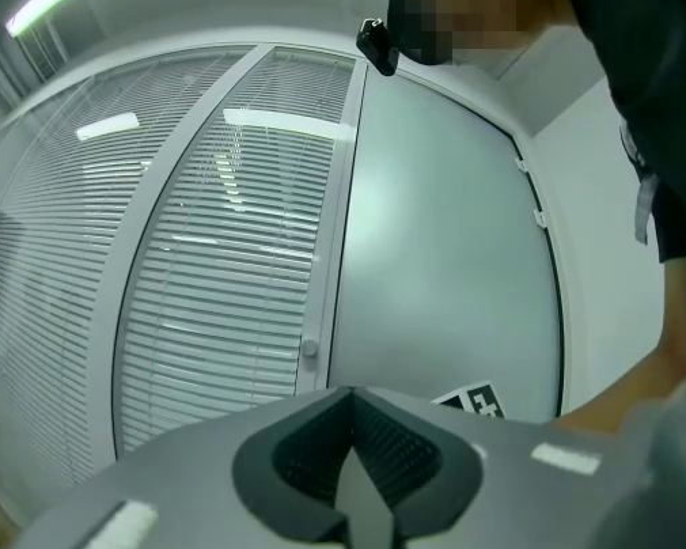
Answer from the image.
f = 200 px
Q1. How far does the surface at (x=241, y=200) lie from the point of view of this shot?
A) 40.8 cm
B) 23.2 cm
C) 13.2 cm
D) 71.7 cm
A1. A

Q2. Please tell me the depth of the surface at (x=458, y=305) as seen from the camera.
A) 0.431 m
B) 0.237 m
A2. A

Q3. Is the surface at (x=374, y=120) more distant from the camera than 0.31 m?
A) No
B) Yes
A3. B

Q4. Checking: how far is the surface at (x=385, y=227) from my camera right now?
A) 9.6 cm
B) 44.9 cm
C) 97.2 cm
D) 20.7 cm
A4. B

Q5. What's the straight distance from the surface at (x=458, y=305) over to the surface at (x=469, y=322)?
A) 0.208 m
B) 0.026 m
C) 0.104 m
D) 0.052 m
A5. D

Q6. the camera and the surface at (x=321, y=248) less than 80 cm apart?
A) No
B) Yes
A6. B

